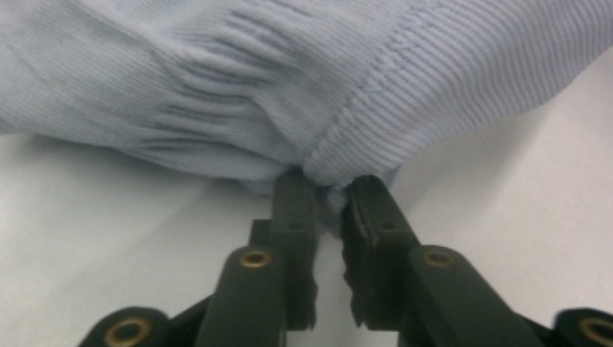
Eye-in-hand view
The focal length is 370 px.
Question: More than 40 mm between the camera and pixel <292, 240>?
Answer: yep

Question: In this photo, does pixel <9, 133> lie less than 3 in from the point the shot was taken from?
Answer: nope

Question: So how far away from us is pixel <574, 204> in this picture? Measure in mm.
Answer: ~156 mm

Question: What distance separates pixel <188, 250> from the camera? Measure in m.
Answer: ~0.111 m

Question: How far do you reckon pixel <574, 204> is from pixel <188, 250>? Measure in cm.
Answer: ~15.3 cm

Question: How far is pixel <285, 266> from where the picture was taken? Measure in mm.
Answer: ~70 mm

